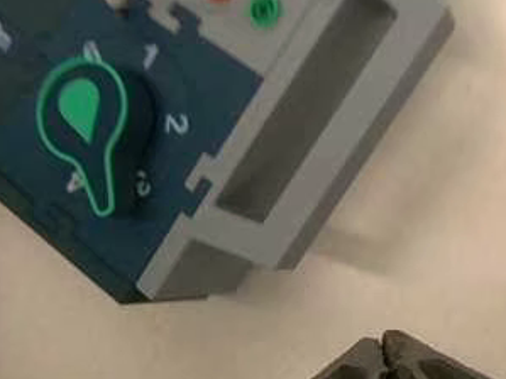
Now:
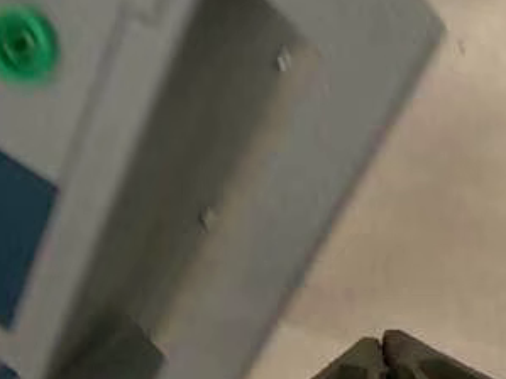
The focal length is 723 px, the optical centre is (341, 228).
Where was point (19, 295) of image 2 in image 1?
[225, 138]
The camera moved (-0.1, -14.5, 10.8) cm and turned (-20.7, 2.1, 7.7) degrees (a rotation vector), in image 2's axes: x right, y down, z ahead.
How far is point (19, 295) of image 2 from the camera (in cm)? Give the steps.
In image 1: (225, 138)
Lens distortion: small
Without the rotation = (225, 138) rotated by (20.7, -2.1, -7.7) degrees = (151, -132)
Shift in y = -132 - 295 = -427 px
Pixels from centre = -132 - 228 = -360 px
Depth = (focal length * move down - pixels from centre * move ahead) / shift = (723 * (-14.5) - (-360) * 10.8) / (-427) = (-10483.5 - (-3888)) / (-427) = -6595.5 / (-427) = 15.4 cm
